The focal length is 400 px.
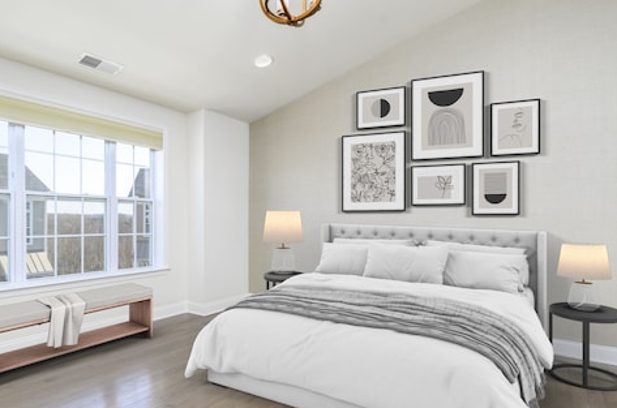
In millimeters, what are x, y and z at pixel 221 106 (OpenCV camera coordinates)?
(-1044, -1153, 4738)

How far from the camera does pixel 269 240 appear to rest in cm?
441

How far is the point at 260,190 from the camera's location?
525 cm

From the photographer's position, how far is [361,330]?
2294 mm

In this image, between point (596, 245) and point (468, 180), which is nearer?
point (596, 245)

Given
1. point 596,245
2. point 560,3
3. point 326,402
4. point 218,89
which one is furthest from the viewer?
point 218,89

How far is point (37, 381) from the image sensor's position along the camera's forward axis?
269 centimetres

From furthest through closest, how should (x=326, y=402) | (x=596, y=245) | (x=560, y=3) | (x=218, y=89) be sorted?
(x=218, y=89), (x=560, y=3), (x=596, y=245), (x=326, y=402)

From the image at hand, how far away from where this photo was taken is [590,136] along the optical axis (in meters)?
3.51

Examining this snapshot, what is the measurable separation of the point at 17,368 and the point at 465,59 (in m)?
4.74

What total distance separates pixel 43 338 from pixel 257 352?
220cm

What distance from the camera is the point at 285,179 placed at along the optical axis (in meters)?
5.06

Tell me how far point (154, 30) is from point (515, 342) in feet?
11.2

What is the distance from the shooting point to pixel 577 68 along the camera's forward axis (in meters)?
3.59

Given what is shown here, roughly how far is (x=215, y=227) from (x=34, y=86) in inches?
89.6

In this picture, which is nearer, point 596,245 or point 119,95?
point 596,245

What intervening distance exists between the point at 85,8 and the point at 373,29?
2.54m

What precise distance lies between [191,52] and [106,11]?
2.77 ft

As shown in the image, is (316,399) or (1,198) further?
(1,198)

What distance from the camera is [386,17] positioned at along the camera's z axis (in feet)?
12.8

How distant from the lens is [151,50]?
3494mm

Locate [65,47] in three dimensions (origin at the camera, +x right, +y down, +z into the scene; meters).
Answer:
(-1.95, -1.25, 3.18)

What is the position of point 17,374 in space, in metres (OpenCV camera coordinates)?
(-2.16, 1.27, 2.79)
